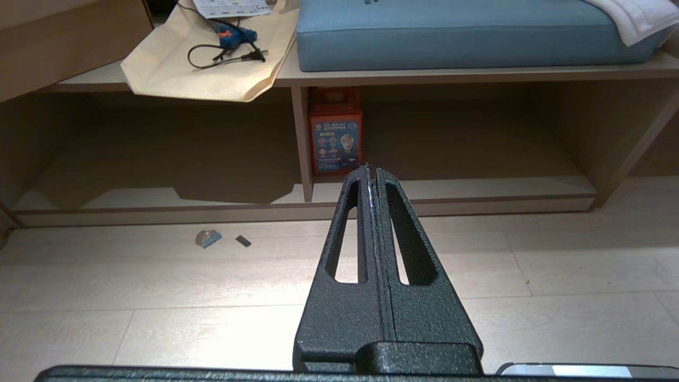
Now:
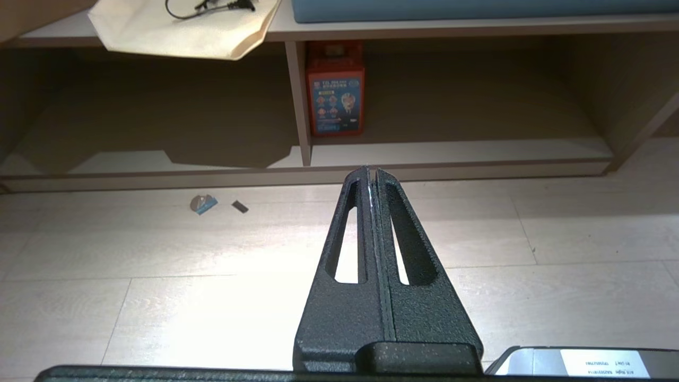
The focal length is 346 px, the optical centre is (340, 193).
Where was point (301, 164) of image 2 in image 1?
[303, 200]
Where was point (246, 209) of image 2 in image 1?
[249, 243]
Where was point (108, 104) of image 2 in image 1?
[123, 146]
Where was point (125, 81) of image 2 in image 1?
[140, 125]
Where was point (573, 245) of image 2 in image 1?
[565, 277]
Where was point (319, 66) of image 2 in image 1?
[320, 110]
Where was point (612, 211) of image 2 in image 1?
[601, 245]
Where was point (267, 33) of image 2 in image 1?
[276, 79]
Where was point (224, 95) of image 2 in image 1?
[231, 138]
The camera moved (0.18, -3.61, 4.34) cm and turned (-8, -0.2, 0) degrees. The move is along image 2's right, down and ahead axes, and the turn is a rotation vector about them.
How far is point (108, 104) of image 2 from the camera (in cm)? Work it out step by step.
Same point in image 1: (123, 146)
Lens distortion: small
Corrected for the turn = (123, 146) rotated by (8, 0.2, 0) degrees = (118, 96)
Disparity in x = 118 - 108 = 10 px
Pixels from centre = 118 - 340 = -222 px
Depth = (focal length * move right - pixels from centre * move ahead) / disparity = (346 * 0.18 - (-222) * 4.34) / 10 = (62.28 - (-963.48)) / 10 = 1025.76 / 10 = 102.6 cm
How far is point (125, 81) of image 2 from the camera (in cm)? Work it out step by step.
Same point in image 1: (140, 125)
Lens distortion: small
Corrected for the turn = (140, 125) rotated by (8, 0.2, 0) degrees = (134, 73)
Disparity in x = 134 - 125 = 9 px, too small to triangulate
Estimated depth: about 107.7 cm
